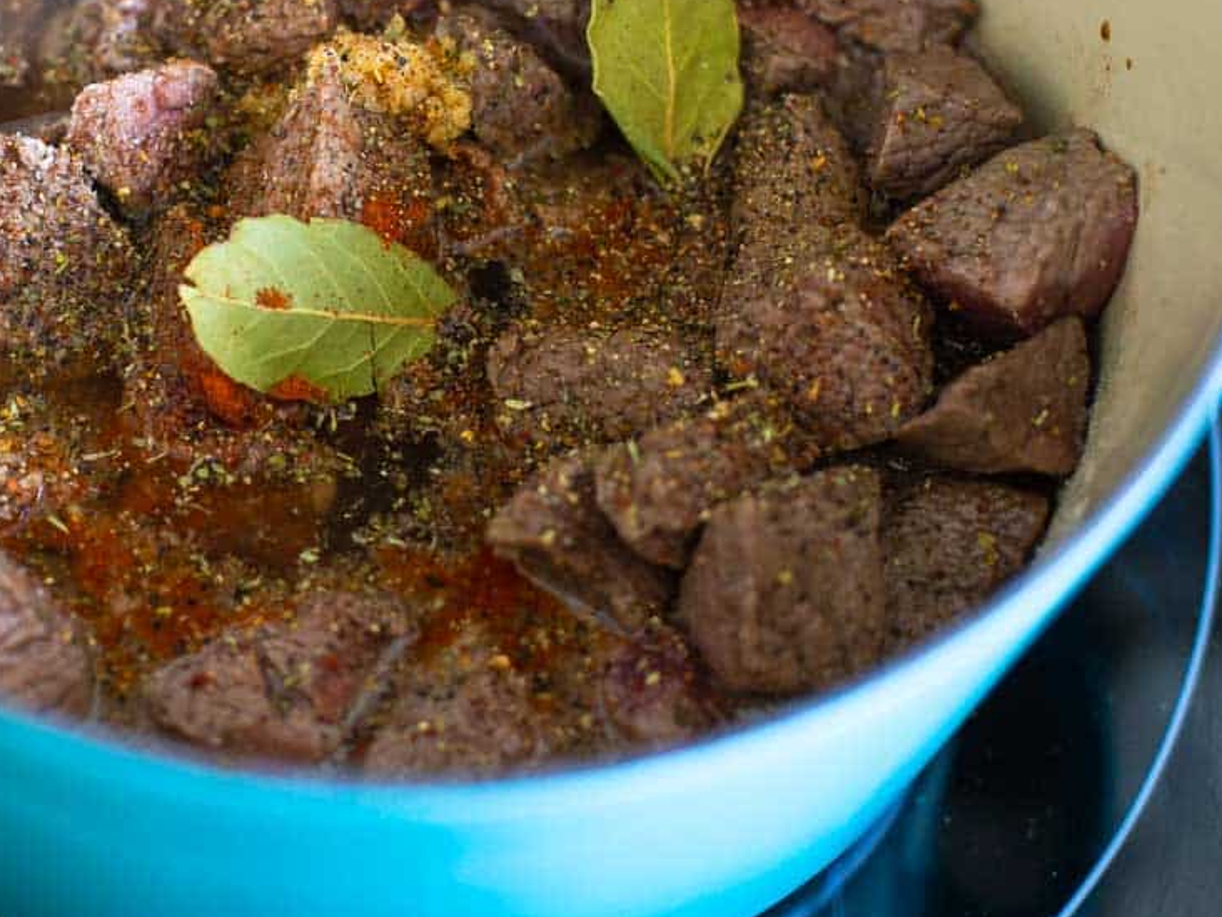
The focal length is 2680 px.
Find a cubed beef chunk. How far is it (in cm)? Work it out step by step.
Position in the image: (282, 680)
Edge pixels: (157, 724), (411, 633)
Size in pixels = √((411 − 157)² + (724 − 633)²) = 270 px
Physical size ≈ 4.0 cm
Depth = focal length × physical size ÷ size in pixels = 2680 × 4.0 ÷ 270 = 39.7 cm
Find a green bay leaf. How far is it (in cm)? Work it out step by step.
Position in the image: (311, 304)
Edge pixels: (177, 293), (443, 311)
Size in pixels = √((443 − 177)² + (311 − 293)²) = 267 px
Physical size ≈ 4.3 cm
Depth = focal length × physical size ÷ size in pixels = 2680 × 4.3 ÷ 267 = 43.2 cm
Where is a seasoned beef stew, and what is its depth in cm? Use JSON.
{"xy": [398, 254], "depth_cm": 43.7}
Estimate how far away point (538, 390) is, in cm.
42.7
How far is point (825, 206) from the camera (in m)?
0.451
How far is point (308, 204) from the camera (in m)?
0.441
